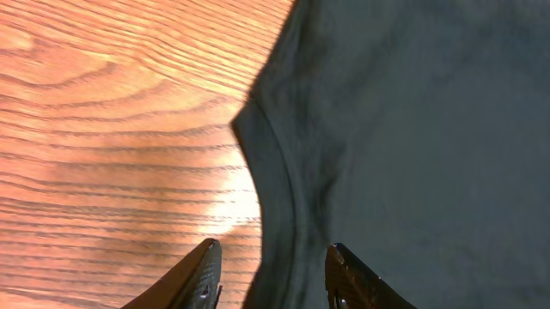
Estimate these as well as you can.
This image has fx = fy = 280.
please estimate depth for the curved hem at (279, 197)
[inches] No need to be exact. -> That's 7 in.
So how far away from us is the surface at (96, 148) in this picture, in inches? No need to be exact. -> Around 6 in.
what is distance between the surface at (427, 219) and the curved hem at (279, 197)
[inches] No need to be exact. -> approx 4 in
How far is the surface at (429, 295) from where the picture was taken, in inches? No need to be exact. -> Approximately 7 in.
